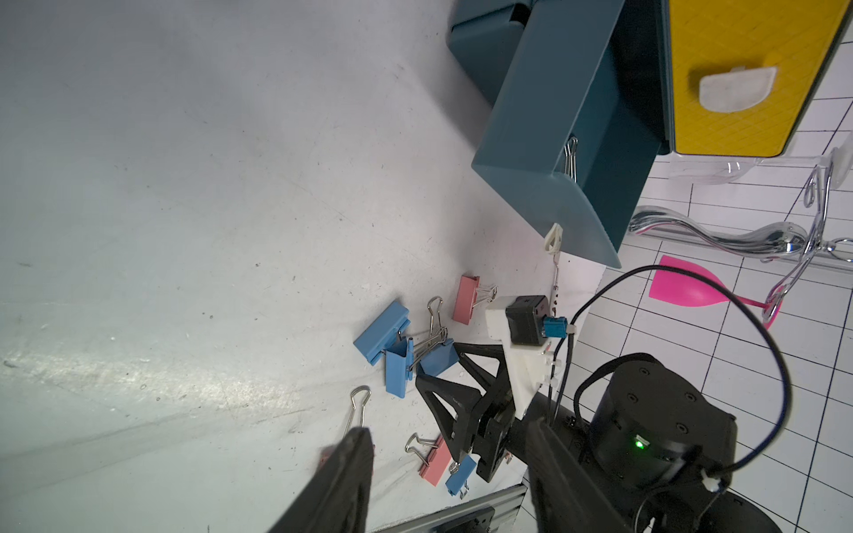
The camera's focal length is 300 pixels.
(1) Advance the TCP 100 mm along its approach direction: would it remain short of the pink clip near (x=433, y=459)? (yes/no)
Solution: yes
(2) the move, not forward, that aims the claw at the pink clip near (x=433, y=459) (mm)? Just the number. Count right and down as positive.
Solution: -9, 286
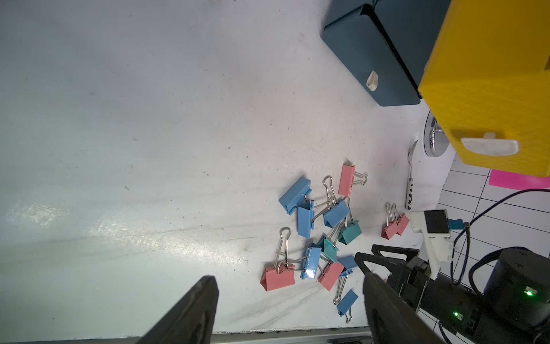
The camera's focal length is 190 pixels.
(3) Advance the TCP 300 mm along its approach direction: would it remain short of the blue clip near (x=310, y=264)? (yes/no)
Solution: no
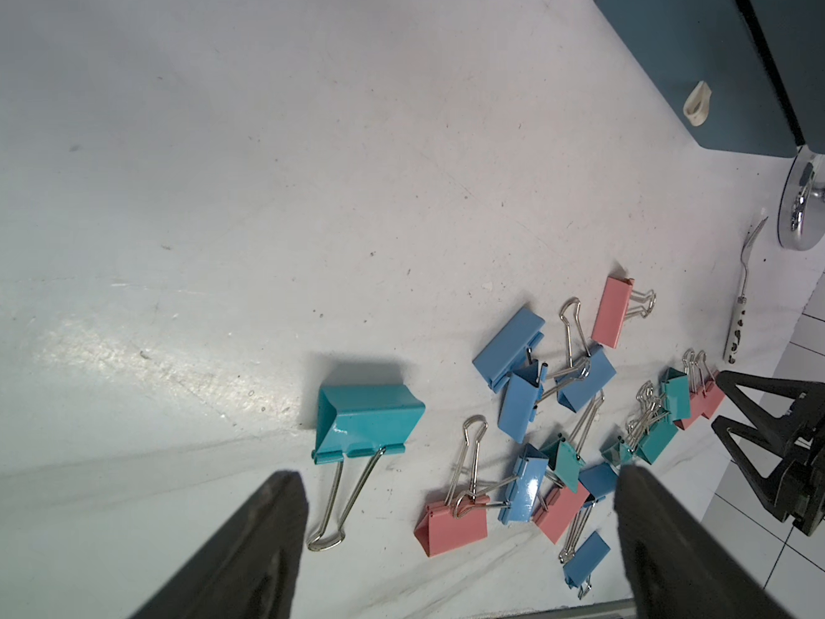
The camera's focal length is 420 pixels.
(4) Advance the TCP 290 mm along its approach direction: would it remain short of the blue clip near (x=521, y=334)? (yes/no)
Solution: no
